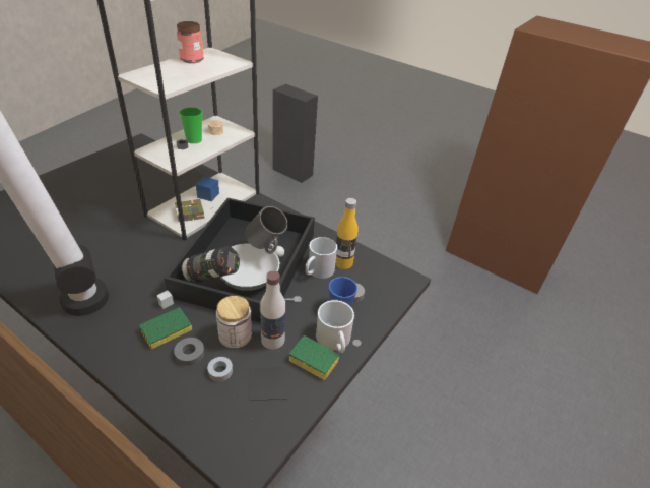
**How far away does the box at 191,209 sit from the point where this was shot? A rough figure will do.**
1.6 metres.

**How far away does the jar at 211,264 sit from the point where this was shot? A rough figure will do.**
1.2 metres.

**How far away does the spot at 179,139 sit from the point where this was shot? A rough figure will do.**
1.5 metres.

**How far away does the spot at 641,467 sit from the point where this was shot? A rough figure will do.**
2.0 metres.

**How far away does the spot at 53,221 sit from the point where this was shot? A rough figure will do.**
1.1 metres.

